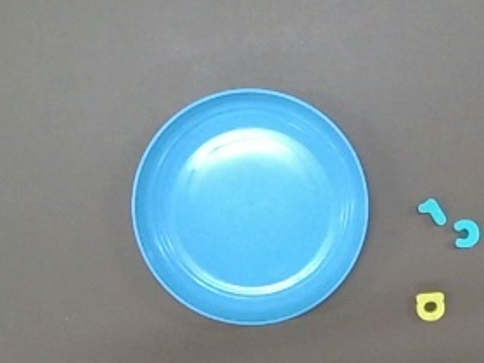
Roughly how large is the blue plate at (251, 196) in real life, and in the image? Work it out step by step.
Actual span ≈ 19.6 cm
Edge pixels: (132, 207), (367, 207)
Apparent span = 367 - 132 = 235 px
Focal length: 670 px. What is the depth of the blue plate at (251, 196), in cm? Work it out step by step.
Depth = focal length × actual span / apparent span = 670 × 19.6 / 235 = 55.9 cm
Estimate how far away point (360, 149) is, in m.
0.58
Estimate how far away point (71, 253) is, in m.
0.59
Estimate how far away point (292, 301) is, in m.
0.57
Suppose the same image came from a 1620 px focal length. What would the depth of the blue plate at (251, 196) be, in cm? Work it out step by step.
Depth = focal length × actual span / apparent span = 1620 × 19.6 / 235 = 135.1 cm
